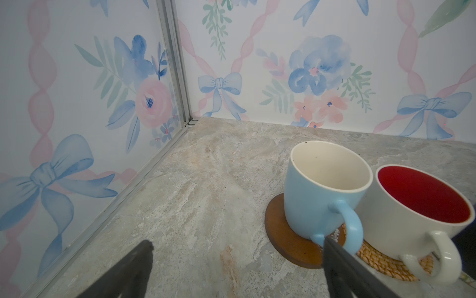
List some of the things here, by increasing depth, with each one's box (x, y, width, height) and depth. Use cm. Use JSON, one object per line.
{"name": "white mug", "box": [355, 165, 120, 119], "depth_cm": 17.4}
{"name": "brown wooden coaster", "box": [357, 240, 76, 41], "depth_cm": 21.0}
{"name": "brown wooden coaster", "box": [265, 193, 81, 76], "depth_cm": 21.4}
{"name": "light blue mug", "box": [284, 141, 89, 113], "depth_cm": 22.8}

